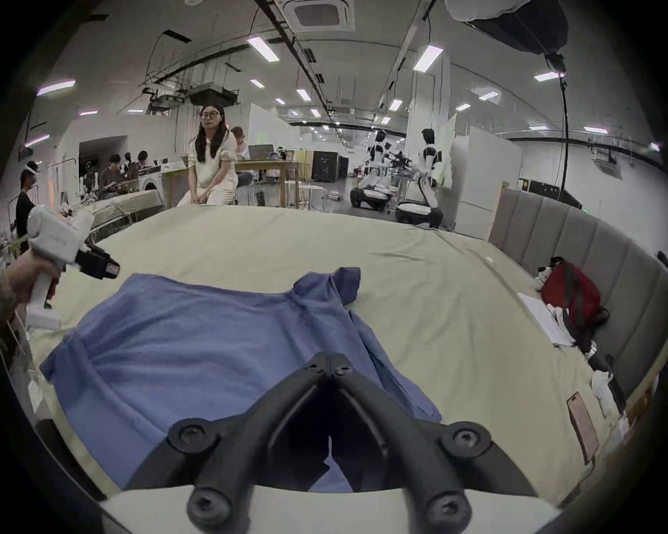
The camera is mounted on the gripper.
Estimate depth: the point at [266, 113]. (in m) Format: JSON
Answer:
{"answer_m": 5.47}
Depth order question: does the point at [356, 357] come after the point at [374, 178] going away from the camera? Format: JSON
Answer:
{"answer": false}
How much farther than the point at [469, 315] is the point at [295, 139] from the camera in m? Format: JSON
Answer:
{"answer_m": 6.45}
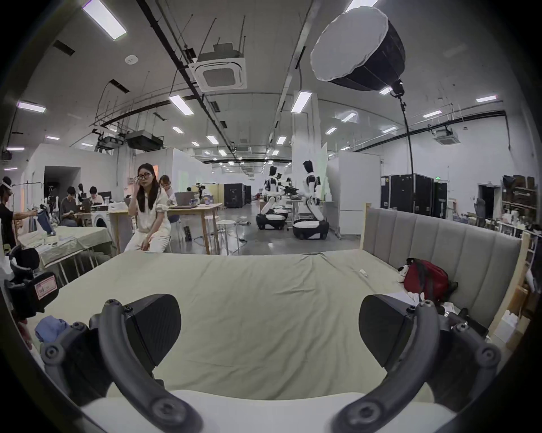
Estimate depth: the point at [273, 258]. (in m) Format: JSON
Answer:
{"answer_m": 1.06}
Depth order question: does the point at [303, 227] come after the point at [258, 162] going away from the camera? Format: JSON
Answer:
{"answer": false}
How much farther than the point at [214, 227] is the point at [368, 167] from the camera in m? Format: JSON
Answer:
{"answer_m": 0.42}
